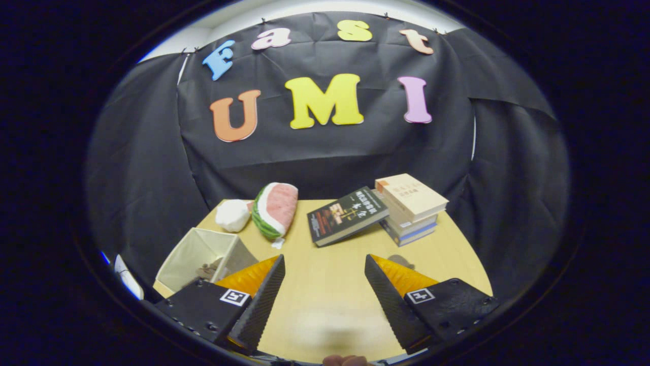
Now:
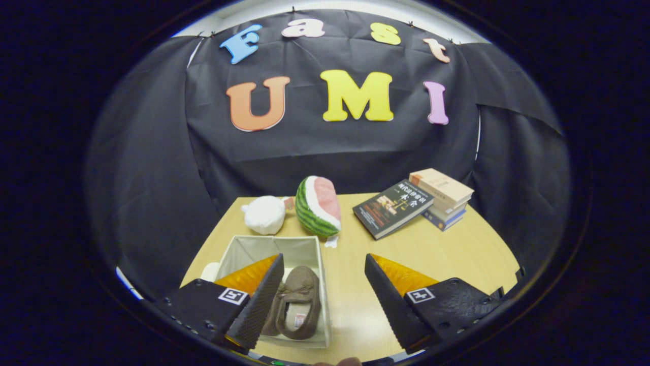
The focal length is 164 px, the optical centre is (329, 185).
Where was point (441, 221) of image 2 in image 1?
[396, 236]
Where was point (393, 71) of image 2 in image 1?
[362, 71]
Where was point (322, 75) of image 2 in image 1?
[286, 85]
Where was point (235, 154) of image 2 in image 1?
[220, 162]
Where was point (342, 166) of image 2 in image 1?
[313, 172]
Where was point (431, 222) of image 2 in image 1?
[389, 235]
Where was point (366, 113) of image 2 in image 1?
[333, 118]
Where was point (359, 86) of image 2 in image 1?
[324, 91]
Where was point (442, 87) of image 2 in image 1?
[422, 82]
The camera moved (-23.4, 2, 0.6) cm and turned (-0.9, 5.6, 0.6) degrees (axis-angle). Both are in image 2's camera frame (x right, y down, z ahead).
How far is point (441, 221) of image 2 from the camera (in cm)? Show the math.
In image 1: (396, 236)
Lens distortion: too large to triangulate
Estimated depth ≈ 48.1 cm
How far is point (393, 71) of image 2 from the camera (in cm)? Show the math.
In image 1: (362, 71)
Lens distortion: too large to triangulate
Estimated depth ≈ 58.5 cm
